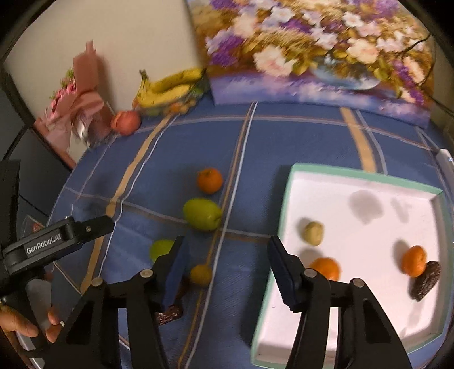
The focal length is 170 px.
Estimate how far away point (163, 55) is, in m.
0.349
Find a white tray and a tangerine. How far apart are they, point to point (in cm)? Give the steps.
White tray: at (372, 215), depth ≈ 16.6 cm
Tangerine: at (210, 181), depth ≈ 23.3 cm
Gap across the image ≈ 21.8 cm
Depth gap = 23.3 - 16.6 = 6.7 cm
Distance = √(gap across the image² + depth gap²) = √(21.8² + 6.7²) = 22.8 cm
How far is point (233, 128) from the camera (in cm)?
31.3
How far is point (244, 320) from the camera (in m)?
0.152
